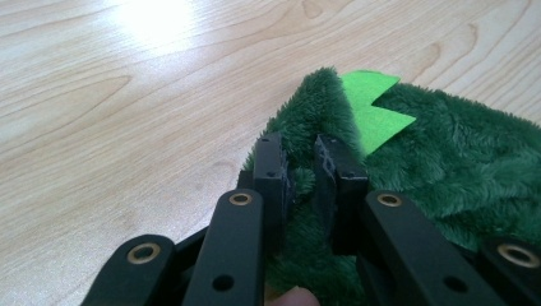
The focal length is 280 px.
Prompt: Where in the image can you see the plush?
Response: [319, 103]

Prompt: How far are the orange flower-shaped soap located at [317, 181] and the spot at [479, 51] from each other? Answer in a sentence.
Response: The camera can't see the orange flower-shaped soap from here.

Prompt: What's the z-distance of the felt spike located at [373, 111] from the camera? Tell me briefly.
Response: Estimated at 101 mm.

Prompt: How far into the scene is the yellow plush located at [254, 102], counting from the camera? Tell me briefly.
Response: This photo doesn't show any yellow plush.

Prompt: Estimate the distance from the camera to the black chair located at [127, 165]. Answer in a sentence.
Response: I'd need a view that shows the black chair, and this one doesn't.

